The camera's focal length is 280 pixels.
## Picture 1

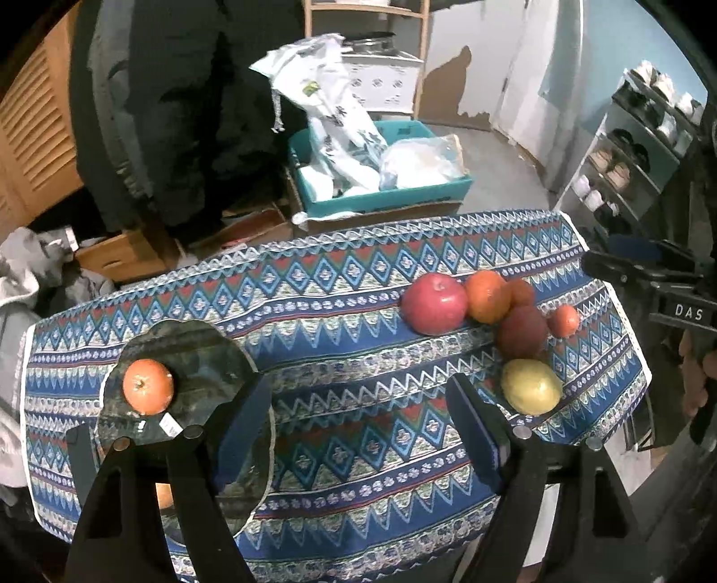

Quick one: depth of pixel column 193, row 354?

25.9 cm

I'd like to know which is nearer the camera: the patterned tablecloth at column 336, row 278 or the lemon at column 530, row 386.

the lemon

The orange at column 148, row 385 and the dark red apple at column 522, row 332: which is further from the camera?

the dark red apple

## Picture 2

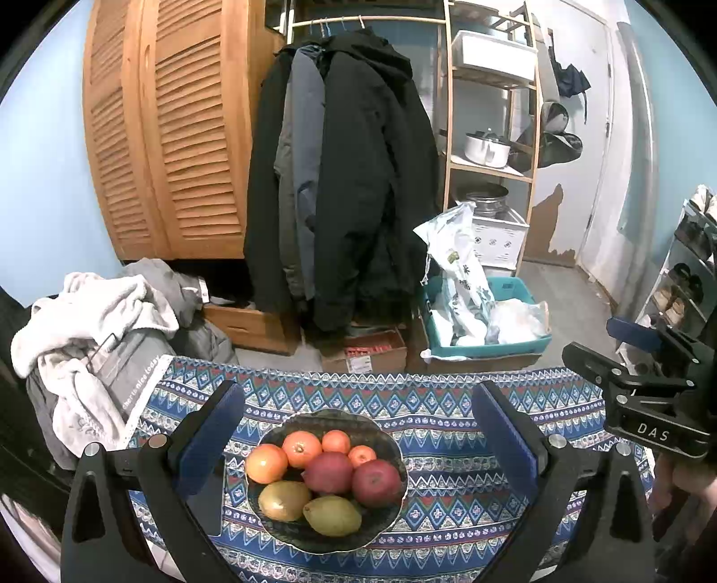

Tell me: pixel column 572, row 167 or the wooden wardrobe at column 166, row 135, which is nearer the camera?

the wooden wardrobe at column 166, row 135

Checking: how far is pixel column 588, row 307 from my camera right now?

121.8 cm

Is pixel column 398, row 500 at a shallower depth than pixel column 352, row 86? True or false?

true

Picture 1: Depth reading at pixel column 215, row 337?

24.6 cm

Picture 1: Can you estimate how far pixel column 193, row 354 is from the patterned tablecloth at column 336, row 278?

19.1 cm

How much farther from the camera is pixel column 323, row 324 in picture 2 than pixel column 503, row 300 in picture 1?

38.8 cm

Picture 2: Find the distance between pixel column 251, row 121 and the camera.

50.8 cm

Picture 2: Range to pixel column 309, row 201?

55.0 cm

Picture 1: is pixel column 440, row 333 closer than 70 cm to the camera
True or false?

true

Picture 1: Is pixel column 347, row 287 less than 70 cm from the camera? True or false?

true

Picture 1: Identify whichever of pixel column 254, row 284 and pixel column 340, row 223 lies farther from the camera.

pixel column 340, row 223

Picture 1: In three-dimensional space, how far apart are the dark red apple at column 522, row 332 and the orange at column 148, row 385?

41.9 cm

